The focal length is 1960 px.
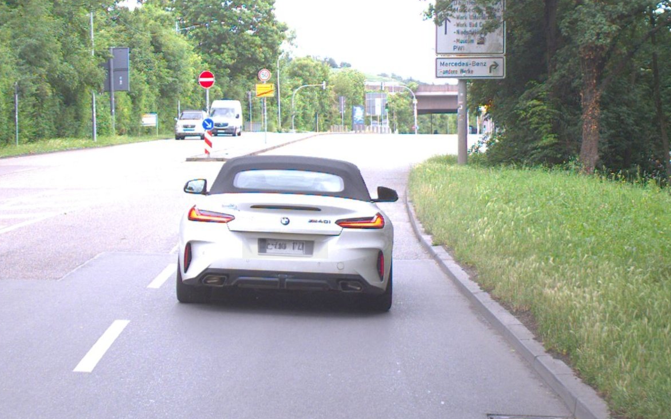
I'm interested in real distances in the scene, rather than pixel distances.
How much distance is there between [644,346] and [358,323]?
4.57 meters

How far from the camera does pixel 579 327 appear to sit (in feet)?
46.9

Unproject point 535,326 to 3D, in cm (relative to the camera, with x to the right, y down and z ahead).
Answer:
(156, 91, 1533)

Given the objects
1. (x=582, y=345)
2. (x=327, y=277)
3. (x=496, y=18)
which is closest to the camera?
(x=582, y=345)

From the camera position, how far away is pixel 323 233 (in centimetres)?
1574

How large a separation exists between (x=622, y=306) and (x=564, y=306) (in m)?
1.20

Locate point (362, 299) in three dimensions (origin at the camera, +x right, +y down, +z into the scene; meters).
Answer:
(0.22, 0.72, 15.75)

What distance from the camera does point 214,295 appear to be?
1631 cm

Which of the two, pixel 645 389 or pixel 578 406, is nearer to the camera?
pixel 645 389

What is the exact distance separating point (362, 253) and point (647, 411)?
5614 mm

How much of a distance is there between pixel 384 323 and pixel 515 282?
254 centimetres

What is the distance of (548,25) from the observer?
55721 mm

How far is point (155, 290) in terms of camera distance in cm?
1821

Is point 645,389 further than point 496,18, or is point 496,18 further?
point 496,18

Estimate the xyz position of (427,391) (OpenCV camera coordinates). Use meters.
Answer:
(0.57, 1.12, 12.10)

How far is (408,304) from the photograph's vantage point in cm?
1626

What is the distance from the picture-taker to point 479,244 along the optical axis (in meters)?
22.4

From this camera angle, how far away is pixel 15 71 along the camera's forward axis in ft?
229

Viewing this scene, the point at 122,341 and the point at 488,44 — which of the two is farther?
the point at 488,44

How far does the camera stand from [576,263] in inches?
788

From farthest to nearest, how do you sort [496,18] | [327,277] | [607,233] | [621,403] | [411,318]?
[496,18] → [607,233] → [411,318] → [327,277] → [621,403]

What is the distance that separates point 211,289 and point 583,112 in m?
38.4

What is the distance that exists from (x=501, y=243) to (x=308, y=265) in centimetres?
625
